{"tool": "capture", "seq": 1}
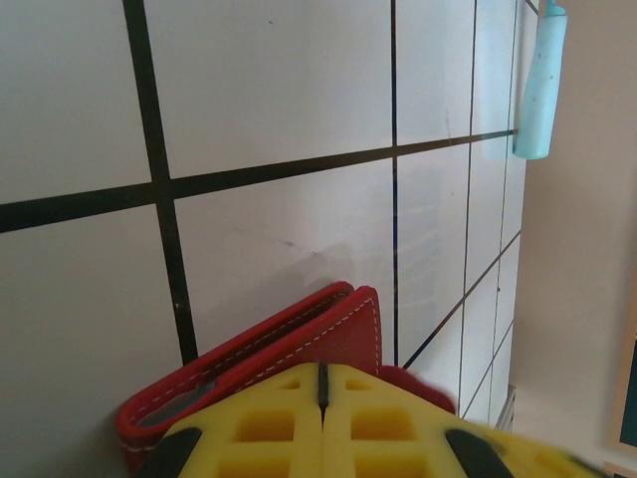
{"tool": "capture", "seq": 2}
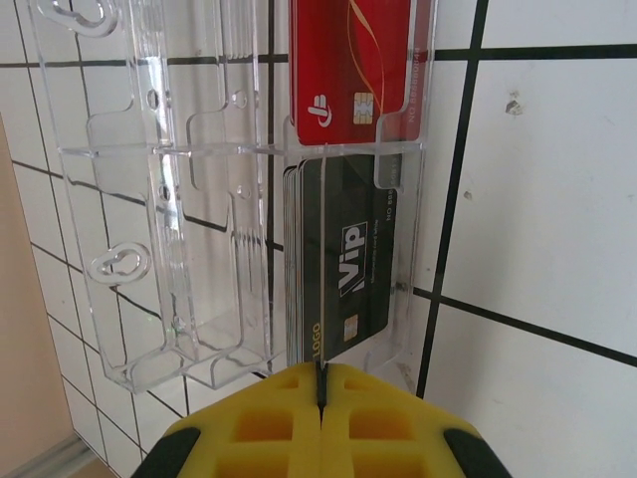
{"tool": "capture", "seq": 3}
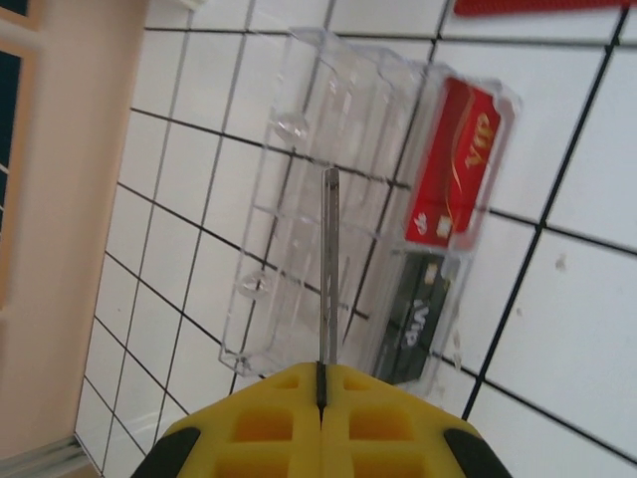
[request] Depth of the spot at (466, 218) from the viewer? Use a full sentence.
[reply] The camera sees the spot at (466, 218) at a depth of 9 inches.
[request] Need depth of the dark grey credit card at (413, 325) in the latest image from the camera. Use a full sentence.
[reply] The estimated depth of the dark grey credit card at (413, 325) in the latest image from the camera is 9 inches.
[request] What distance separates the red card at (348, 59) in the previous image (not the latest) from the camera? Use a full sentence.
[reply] The range from the camera to the red card at (348, 59) in the previous image (not the latest) is 5 inches.
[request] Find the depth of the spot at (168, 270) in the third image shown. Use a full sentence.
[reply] Along the camera's viewing axis, the spot at (168, 270) in the third image shown is 18 inches out.
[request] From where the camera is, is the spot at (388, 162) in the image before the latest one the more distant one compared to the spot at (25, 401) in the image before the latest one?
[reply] no
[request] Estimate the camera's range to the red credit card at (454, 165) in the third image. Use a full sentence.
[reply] The z-distance from the camera to the red credit card at (454, 165) in the third image is 9 inches.
